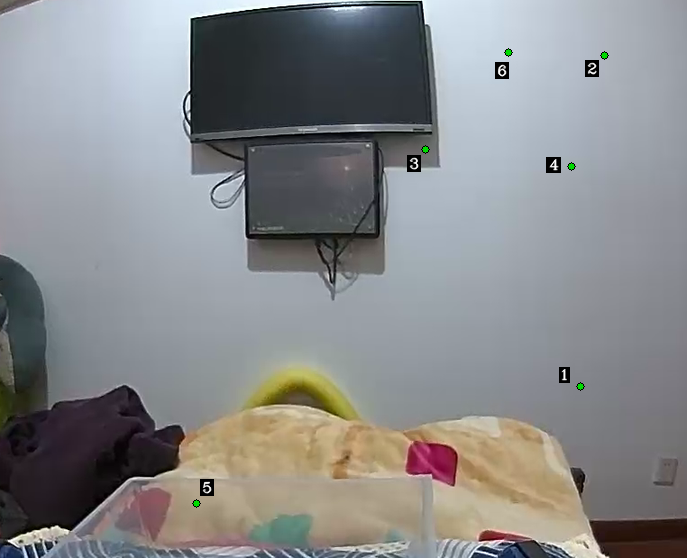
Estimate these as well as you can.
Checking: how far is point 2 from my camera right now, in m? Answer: 1.62 m.
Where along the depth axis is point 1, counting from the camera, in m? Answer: 1.66 m.
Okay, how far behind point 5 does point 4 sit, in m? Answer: 1.21 m.
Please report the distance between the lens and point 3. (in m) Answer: 1.68 m.
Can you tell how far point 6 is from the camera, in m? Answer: 1.65 m.
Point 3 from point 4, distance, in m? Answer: 0.47 m.
